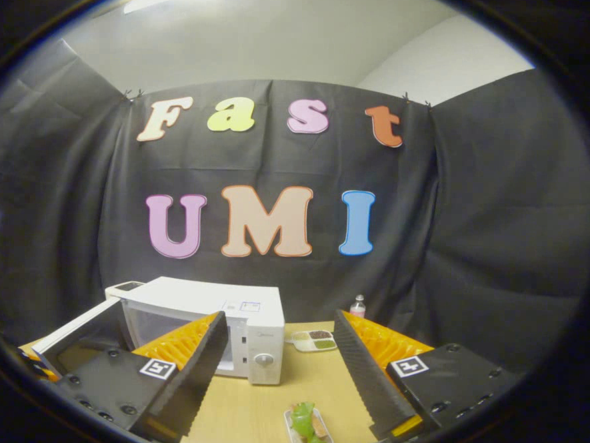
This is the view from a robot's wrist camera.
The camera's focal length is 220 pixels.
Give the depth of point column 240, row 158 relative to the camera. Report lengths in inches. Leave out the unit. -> 33.6
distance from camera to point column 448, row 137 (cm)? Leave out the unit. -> 82.9
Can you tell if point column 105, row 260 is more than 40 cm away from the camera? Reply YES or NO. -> YES
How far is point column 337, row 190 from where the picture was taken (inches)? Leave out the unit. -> 35.5
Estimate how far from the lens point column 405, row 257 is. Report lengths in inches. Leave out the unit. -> 36.6
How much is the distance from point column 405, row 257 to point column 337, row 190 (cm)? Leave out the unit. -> 49.8
